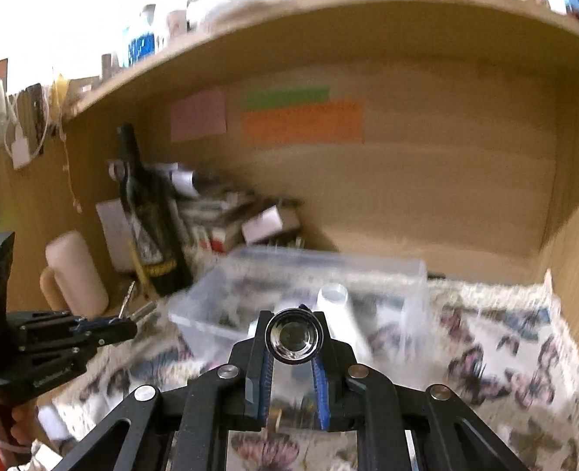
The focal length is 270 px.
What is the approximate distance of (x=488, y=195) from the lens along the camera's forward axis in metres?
0.32

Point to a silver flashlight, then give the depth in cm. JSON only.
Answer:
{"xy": [294, 337], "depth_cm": 8.7}

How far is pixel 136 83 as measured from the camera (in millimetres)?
263

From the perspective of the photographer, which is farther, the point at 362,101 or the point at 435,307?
the point at 362,101

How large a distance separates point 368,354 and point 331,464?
0.12 m

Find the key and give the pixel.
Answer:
(128,299)

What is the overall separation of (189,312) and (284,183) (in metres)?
0.27

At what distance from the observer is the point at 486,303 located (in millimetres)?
293

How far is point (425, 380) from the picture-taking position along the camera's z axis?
220 mm

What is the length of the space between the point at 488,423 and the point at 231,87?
0.58 m

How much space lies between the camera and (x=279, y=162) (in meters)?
0.44

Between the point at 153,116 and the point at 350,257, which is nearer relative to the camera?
the point at 350,257

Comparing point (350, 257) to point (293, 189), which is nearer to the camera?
point (350, 257)

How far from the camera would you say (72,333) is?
166 millimetres

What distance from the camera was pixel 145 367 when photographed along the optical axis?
272mm

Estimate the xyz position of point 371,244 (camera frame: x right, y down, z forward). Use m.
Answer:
(0.137, 0.014, 0.438)

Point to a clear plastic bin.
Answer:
(296,289)

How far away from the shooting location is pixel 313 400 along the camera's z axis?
8.78 inches

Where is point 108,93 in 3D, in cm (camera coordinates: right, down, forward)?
(-23.5, -19.1, 25.8)

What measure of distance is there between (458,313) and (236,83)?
1.618 feet

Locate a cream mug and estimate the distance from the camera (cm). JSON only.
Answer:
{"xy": [74, 276], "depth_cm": 34.3}
